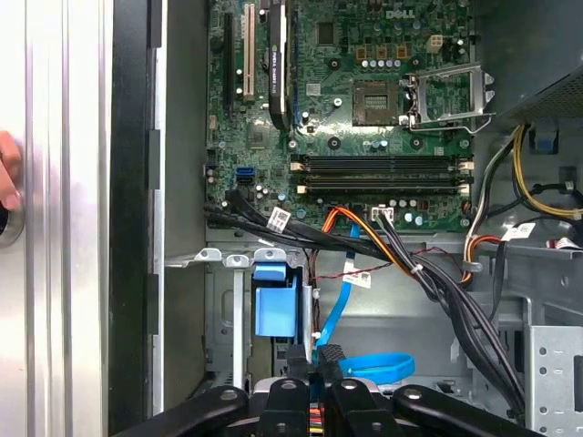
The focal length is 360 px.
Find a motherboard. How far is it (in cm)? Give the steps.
Pixel: (312, 105)
Endpoints: (208, 115), (441, 115)
Size in pixels = 441 - 208 = 233 px
Actual size: about 21.7 cm
Distance = focal length * actual size / size in pixels = 360 * 21.7 / 233 = 33.5 cm
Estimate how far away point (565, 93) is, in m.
0.24
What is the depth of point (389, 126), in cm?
33.2
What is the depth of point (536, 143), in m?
0.33
